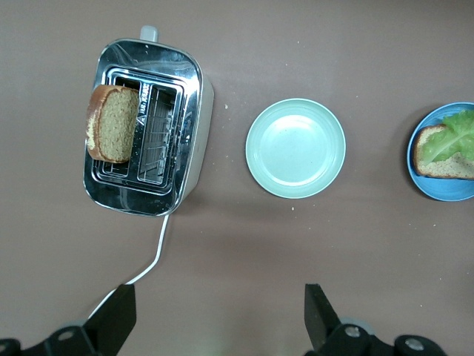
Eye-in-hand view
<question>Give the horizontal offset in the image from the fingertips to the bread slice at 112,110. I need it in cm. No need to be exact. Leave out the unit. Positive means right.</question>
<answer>-16</answer>
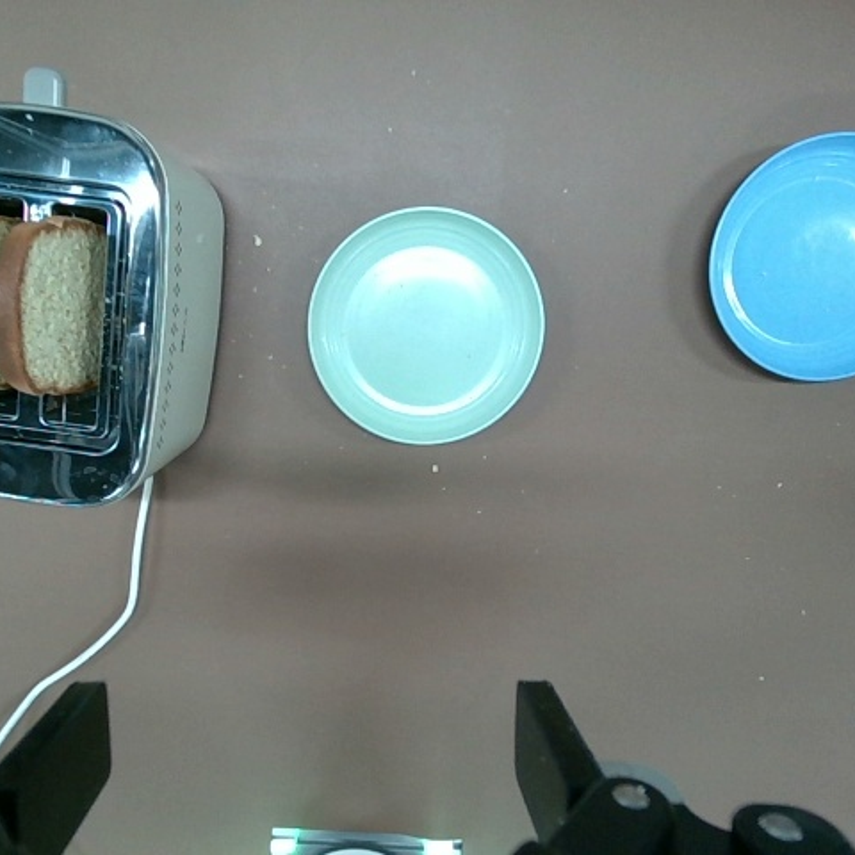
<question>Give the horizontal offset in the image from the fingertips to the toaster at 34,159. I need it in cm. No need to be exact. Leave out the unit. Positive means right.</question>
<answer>-18</answer>
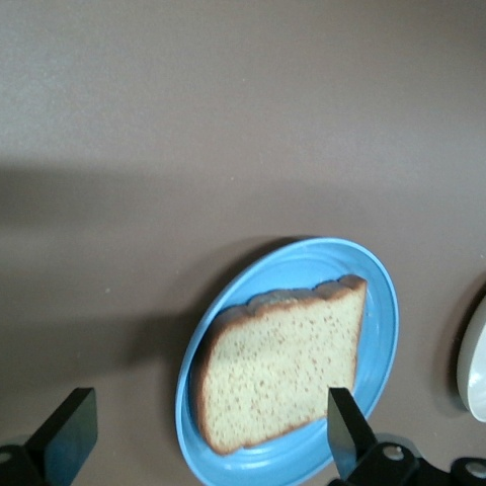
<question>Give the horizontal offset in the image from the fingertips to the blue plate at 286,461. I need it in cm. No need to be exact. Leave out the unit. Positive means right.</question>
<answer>5</answer>
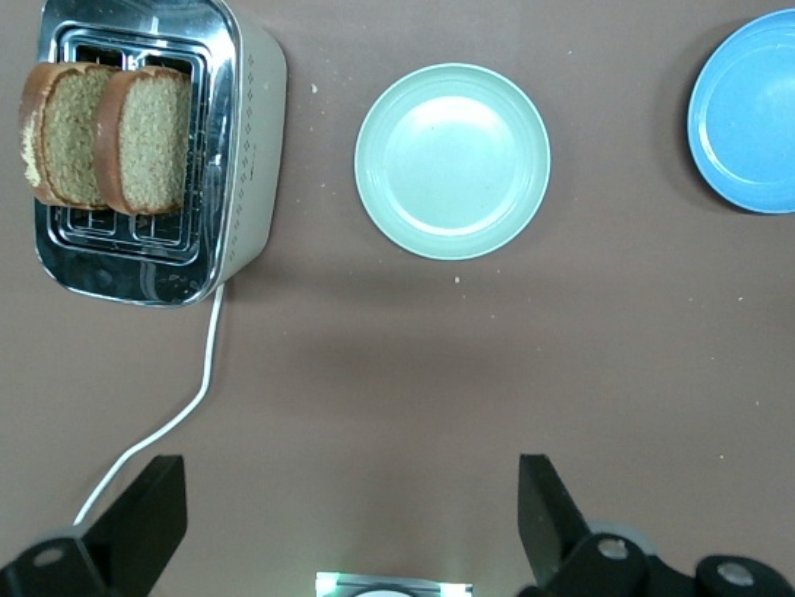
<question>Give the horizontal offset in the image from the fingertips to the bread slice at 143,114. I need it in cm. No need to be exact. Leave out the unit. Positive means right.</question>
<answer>-16</answer>
